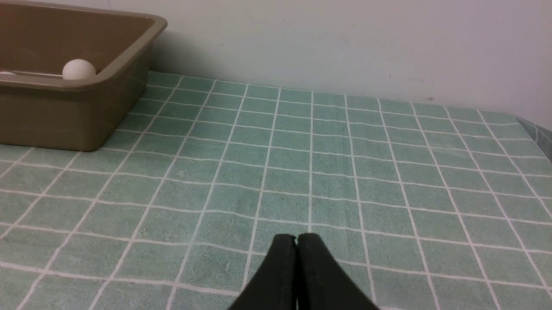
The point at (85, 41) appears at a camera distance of 48 cm.
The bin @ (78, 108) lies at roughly 36 cm from the camera.
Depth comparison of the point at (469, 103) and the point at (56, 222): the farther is the point at (469, 103).
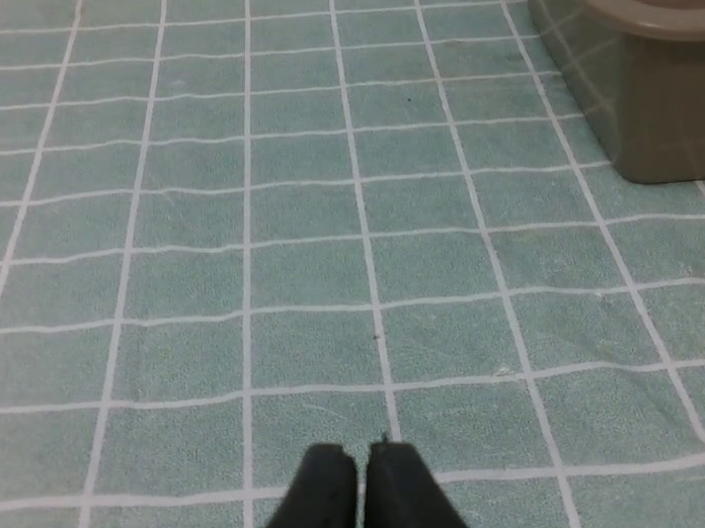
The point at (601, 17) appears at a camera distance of 32 cm.
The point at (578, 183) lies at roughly 39 cm from the camera.
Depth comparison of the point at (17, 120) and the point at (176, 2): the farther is the point at (176, 2).
